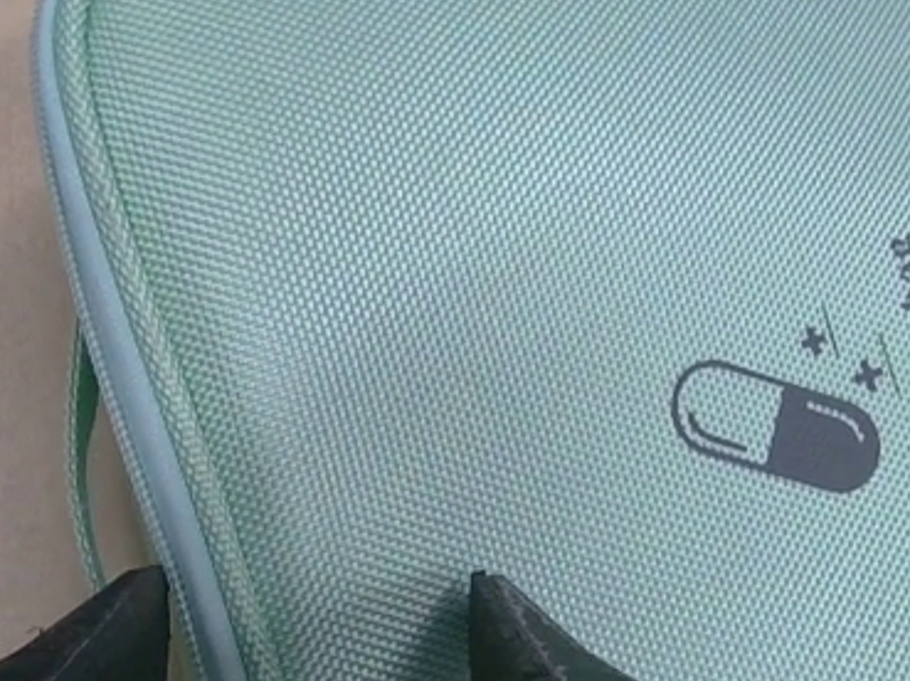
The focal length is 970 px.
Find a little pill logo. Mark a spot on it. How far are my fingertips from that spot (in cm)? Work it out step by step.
Where the fingertips would meet: at (315, 594), depth ≈ 14.8 cm
Little pill logo: at (738, 415), depth ≈ 16.4 cm
Ahead = object depth - fingertip depth = 16.4 - 14.8 = 1.6 cm
Right of the fingertips ≈ 7.1 cm
Down from the fingertips ≈ -2.8 cm
Straight-line distance = √(ahead² + right² + down²) = √(1.6² + 7.1² + (-2.8)²) = 7.8 cm
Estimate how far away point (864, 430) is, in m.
0.167
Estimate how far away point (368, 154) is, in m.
0.162
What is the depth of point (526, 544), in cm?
15.3
